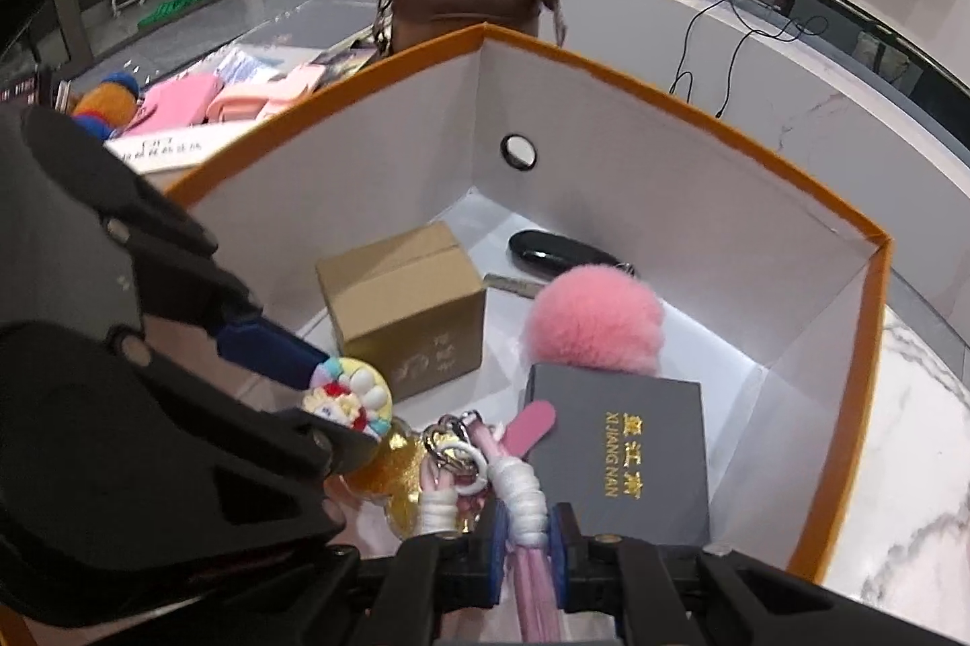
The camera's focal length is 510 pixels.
Operator: Determine whether the brown box at (405,299) is narrower than 0.03 m. True or false?
Robot: false
Operator: From where this photo was taken, how far away is the brown box at (405,299)?
Robot: around 0.182 m
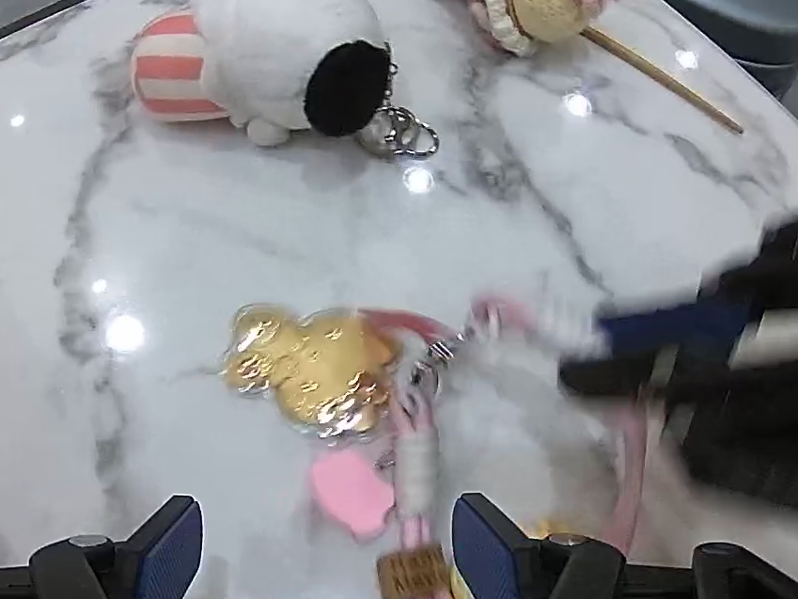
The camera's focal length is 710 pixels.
Operator: Determine whether the gold charm at (325,366) is narrower than 0.02 m. True or false?
Robot: false
Operator: From where this photo was taken, how far away is the big white plush dog at (283,52)?
Robot: around 0.261 m
